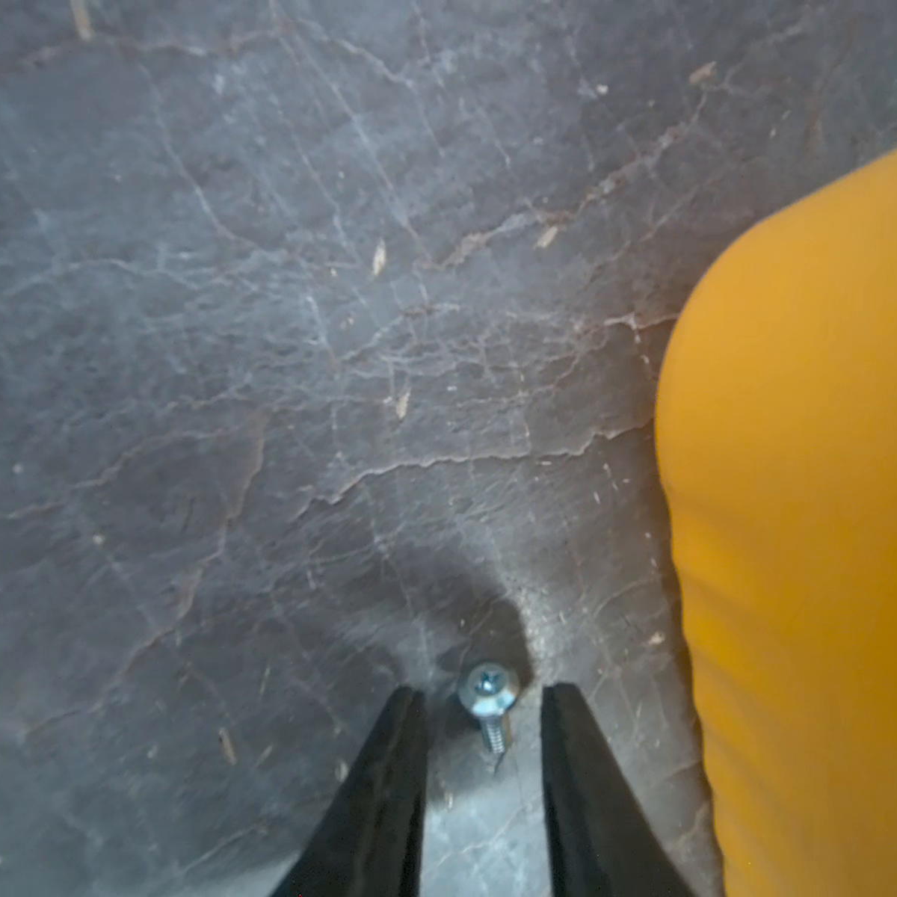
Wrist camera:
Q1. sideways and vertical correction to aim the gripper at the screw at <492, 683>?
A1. 0.4 cm to the right, then 0.3 cm up

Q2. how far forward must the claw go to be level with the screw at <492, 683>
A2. roughly 0.5 cm

